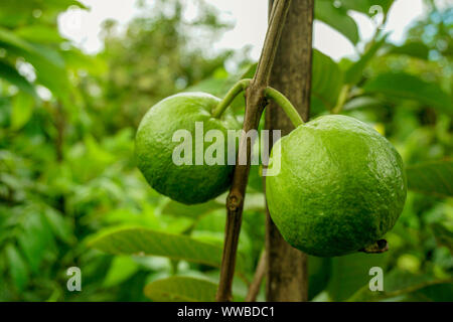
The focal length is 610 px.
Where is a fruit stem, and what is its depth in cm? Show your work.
Position in the image: (285, 106)
Endpoints: (268, 87), (301, 124)
Apparent size = sqrt((301 - 268)^2 + (124 - 87)^2) = 50 px
Actual size: about 2.4 cm
Depth = focal length * actual size / apparent size = 610 * 2.4 / 50 = 29.3 cm
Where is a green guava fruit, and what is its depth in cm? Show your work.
Position in the image: (335, 186)
Endpoints: (289, 243), (378, 133)
Apparent size = sqrt((378 - 289)^2 + (243 - 133)^2) = 141 px
Actual size: about 6.3 cm
Depth = focal length * actual size / apparent size = 610 * 6.3 / 141 = 27.3 cm
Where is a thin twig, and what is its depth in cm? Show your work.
Position in the image: (257, 279)
Endpoints: (250, 301), (265, 250)
Apparent size = sqrt((265 - 250)^2 + (301 - 250)^2) = 53 px
Actual size: about 3.6 cm
Depth = focal length * actual size / apparent size = 610 * 3.6 / 53 = 41.4 cm
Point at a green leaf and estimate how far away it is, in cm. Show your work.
Position in the image: (160, 247)
Endpoints: (92, 240), (241, 257)
Apparent size = sqrt((241 - 92)^2 + (257 - 240)^2) = 150 px
Actual size: about 9.8 cm
Depth = focal length * actual size / apparent size = 610 * 9.8 / 150 = 39.9 cm
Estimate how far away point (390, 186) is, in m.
0.273
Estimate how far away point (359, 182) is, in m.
0.266
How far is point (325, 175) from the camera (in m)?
0.268
